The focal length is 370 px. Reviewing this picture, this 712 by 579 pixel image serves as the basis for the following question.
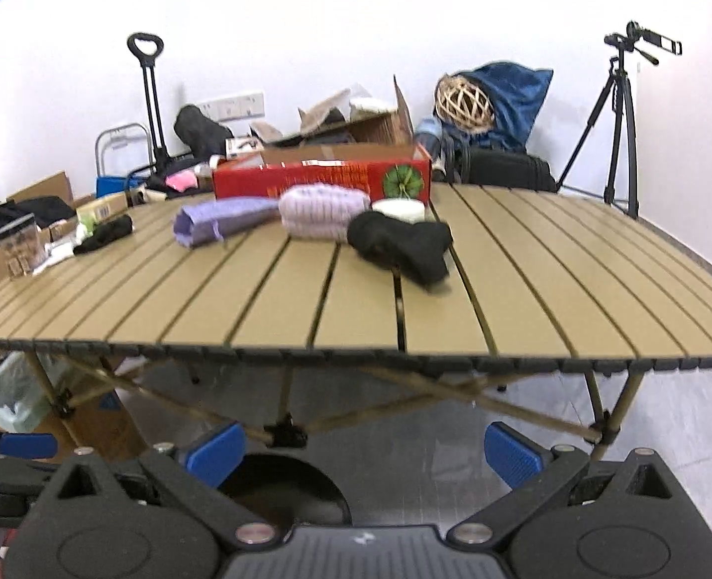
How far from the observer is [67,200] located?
127.6 cm

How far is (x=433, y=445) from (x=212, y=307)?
0.615 m

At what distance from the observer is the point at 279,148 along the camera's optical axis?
86.7 centimetres

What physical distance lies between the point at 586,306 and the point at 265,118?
1226 mm

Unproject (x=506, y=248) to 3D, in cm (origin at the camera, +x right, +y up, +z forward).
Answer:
(16.5, 4.9, 38.6)

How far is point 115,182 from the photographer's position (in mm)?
1150

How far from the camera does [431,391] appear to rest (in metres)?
0.331

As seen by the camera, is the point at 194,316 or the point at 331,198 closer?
the point at 194,316

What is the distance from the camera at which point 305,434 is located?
0.394 metres

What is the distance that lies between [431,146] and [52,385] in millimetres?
905

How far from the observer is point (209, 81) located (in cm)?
112.2

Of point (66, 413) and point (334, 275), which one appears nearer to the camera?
point (334, 275)

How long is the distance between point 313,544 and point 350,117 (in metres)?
0.969

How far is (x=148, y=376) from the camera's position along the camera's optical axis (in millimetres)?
968

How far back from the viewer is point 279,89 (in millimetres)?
1142

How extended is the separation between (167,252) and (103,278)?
0.297ft

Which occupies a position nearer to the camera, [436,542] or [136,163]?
[436,542]

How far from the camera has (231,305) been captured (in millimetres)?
291

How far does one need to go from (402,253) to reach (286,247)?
16.0 cm

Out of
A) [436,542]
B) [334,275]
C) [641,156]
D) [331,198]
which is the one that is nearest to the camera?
[436,542]

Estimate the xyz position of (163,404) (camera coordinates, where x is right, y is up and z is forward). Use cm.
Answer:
(-22.8, -12.7, 37.6)

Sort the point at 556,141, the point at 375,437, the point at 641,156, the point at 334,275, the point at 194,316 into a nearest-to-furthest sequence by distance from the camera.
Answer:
the point at 194,316 < the point at 334,275 < the point at 375,437 < the point at 556,141 < the point at 641,156

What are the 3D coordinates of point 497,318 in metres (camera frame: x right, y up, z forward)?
(0.104, -0.020, 0.258)
